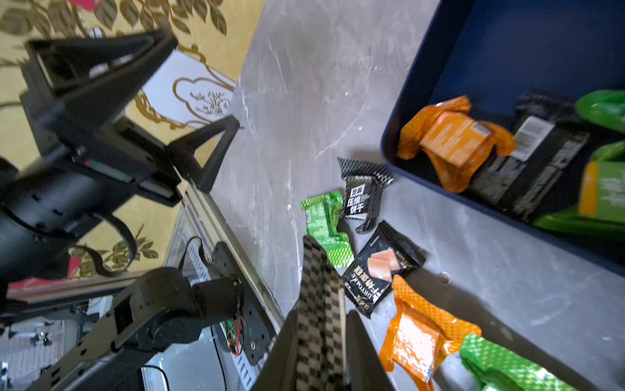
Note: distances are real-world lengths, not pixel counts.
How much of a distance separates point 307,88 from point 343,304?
300mm

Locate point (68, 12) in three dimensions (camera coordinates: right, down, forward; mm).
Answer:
(-361, -248, 318)

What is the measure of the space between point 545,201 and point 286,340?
7.58 inches

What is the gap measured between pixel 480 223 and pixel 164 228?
0.668 meters

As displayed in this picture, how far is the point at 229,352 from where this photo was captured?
37.2cm

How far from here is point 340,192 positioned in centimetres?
26.9

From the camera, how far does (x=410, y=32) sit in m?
0.232

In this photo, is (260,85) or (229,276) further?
(260,85)

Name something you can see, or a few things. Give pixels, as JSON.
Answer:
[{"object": "black checkered packet", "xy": [319, 287]}]

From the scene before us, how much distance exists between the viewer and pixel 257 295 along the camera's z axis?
0.347 meters

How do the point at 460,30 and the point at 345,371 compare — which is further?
the point at 460,30

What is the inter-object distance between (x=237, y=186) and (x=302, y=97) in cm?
20.2

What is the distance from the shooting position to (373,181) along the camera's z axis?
22.8 cm

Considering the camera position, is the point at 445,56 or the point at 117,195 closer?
the point at 117,195

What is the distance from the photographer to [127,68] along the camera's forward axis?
14.2 cm

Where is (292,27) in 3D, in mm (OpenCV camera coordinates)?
(-42, -260, 361)

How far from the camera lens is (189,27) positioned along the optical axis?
0.411m

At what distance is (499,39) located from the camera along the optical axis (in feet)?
0.597
